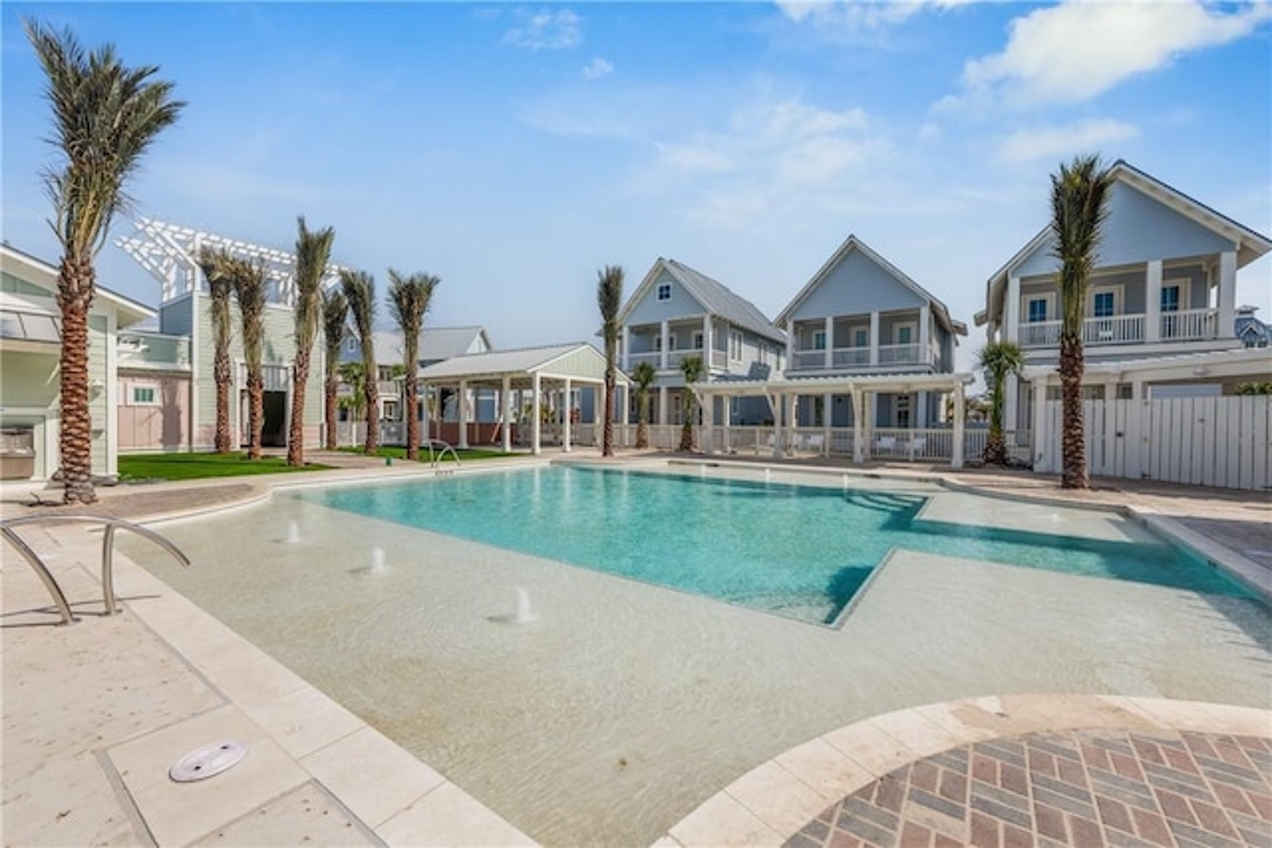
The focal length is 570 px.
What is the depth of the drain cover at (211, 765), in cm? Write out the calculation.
Edge pixels: (168, 777), (244, 747)
Physical size ≈ 37.9 cm
Size in pixels = √((244 - 168)² + (777 - 747)²) = 82 px
Depth = focal length × physical size / size in pixels = 570 × 37.9 / 82 = 263.5 cm
